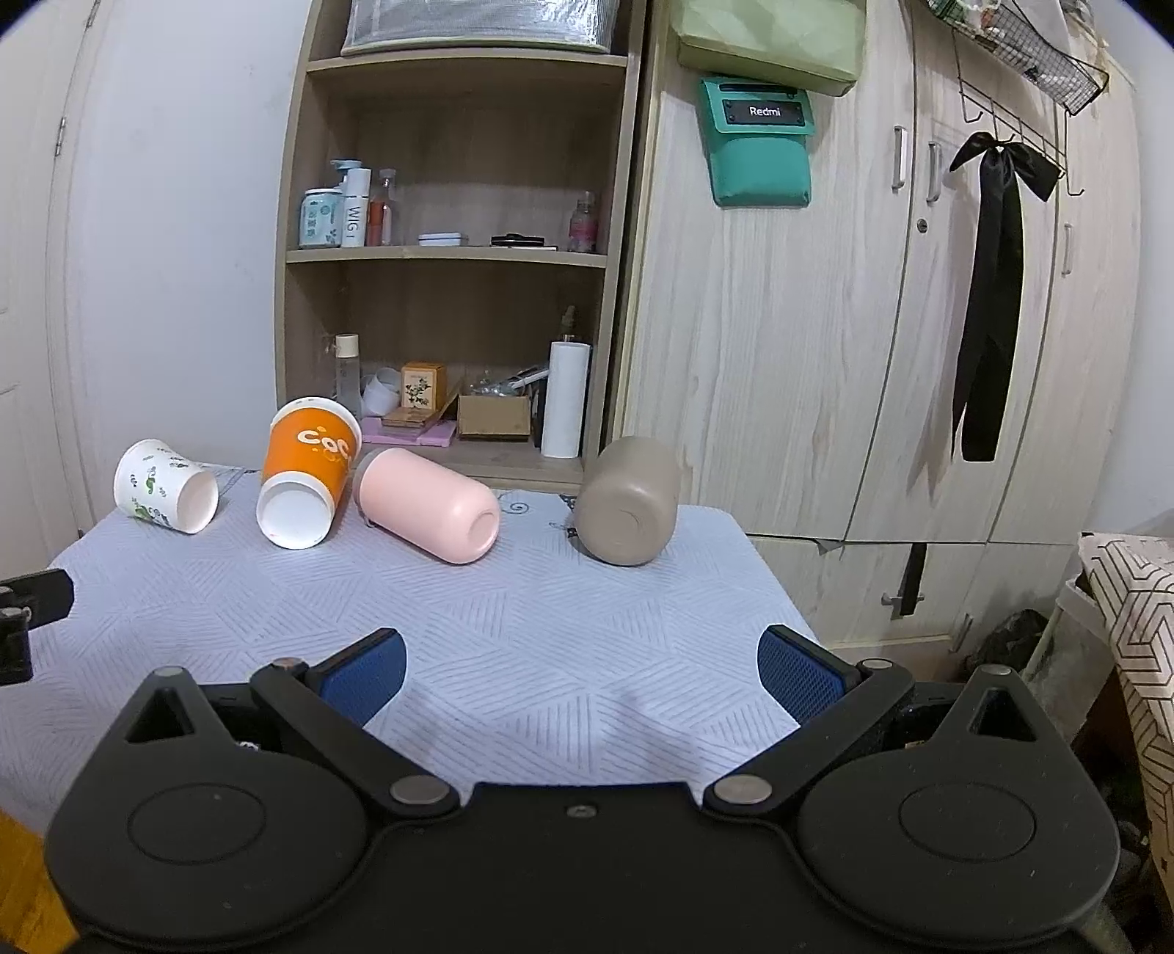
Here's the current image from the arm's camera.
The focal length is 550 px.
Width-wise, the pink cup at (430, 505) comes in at fifty-eight millimetres.
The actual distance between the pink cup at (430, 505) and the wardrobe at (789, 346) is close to five hundred twenty-seven millimetres.
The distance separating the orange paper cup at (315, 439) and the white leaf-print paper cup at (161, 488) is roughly one hundred thirty-seven millimetres.
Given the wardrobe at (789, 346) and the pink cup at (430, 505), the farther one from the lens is the wardrobe.
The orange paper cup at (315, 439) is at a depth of three hundred ninety-six millimetres.
